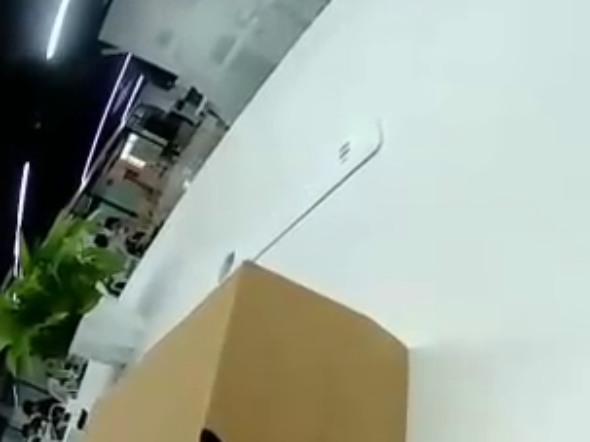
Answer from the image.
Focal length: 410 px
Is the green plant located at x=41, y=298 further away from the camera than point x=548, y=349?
yes

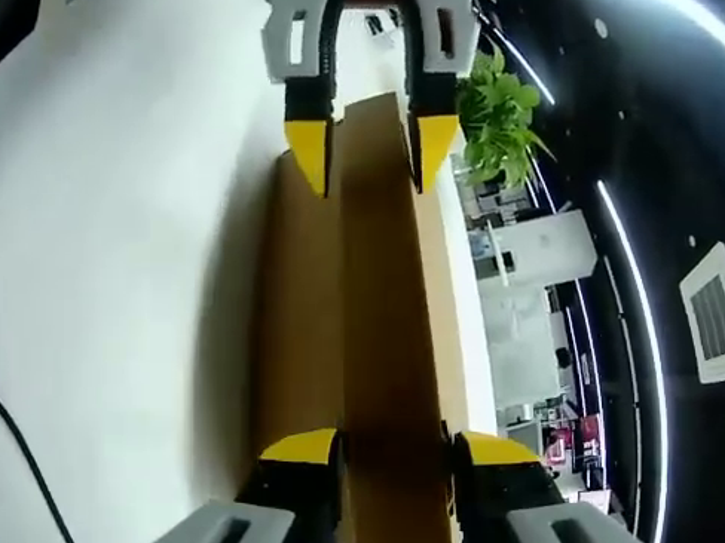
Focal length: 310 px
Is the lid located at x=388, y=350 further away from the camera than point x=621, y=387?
no

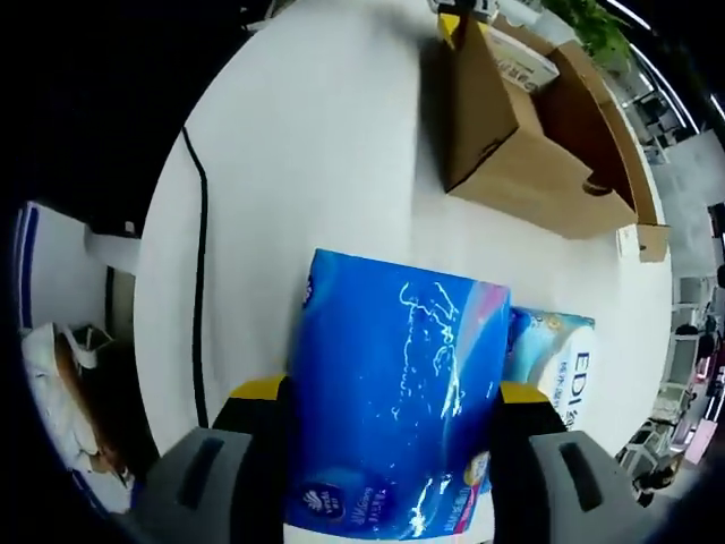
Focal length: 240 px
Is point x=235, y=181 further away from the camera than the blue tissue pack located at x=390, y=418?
yes

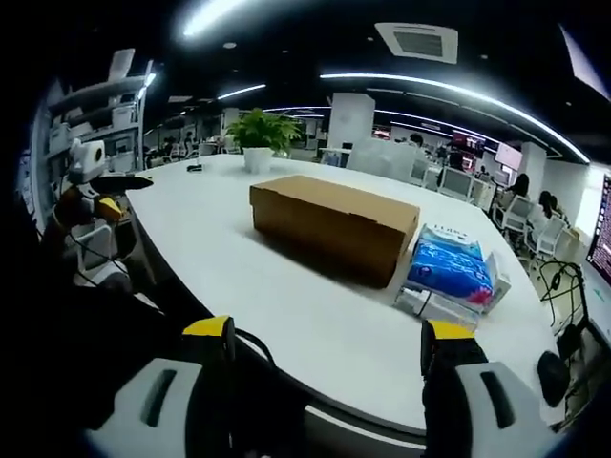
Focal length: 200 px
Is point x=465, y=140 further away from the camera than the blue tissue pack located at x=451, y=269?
yes

